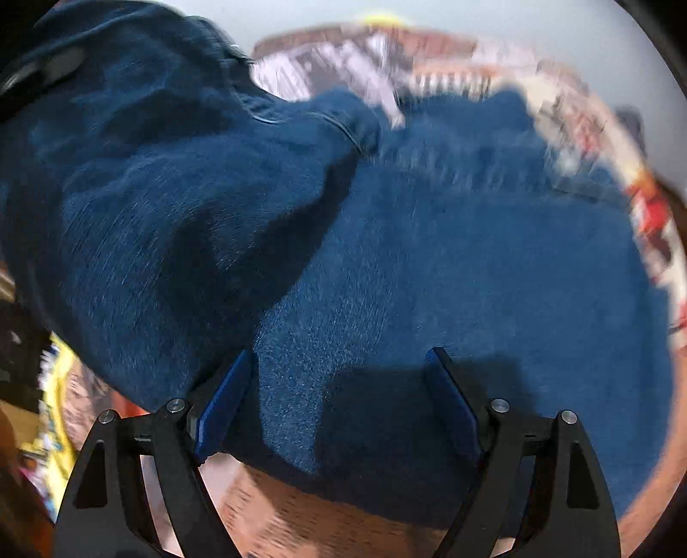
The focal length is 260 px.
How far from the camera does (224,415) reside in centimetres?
7.7

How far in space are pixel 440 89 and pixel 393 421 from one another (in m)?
0.396

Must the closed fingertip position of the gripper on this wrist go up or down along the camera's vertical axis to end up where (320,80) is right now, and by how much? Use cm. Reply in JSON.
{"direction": "up", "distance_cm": 31.9}

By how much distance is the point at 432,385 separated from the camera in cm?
10.0

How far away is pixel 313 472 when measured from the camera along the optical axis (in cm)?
9.7

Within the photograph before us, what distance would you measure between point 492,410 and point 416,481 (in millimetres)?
51

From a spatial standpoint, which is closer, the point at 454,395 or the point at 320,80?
the point at 454,395

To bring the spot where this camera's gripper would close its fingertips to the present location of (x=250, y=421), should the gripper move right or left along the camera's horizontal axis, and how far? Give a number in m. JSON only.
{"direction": "left", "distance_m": 0.038}

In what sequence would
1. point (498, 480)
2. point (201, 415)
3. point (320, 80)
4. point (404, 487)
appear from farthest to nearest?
point (320, 80), point (404, 487), point (201, 415), point (498, 480)

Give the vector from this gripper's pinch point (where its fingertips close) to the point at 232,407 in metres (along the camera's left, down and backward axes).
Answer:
(0.038, 0.008, 0.046)

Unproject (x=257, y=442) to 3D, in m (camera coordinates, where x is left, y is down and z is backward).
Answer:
(0.034, 0.070, -0.098)

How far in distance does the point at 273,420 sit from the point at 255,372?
23 mm

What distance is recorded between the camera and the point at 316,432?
0.334 ft

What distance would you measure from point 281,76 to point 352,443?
0.429m

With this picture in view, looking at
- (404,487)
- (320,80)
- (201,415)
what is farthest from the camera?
(320,80)

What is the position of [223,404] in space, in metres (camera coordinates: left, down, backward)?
(0.037, 0.040, -0.077)

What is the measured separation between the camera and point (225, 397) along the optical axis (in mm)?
79

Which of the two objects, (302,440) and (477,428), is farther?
(302,440)

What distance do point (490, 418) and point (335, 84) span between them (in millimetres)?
384

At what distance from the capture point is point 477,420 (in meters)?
0.063

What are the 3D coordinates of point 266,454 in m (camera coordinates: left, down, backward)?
(0.031, 0.076, -0.098)

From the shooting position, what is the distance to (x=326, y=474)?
0.096 metres

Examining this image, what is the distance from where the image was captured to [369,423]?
103mm

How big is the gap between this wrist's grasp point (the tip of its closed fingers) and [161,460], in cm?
9.6

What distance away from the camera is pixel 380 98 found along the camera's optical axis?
0.279 meters

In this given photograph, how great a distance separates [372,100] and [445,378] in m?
0.334
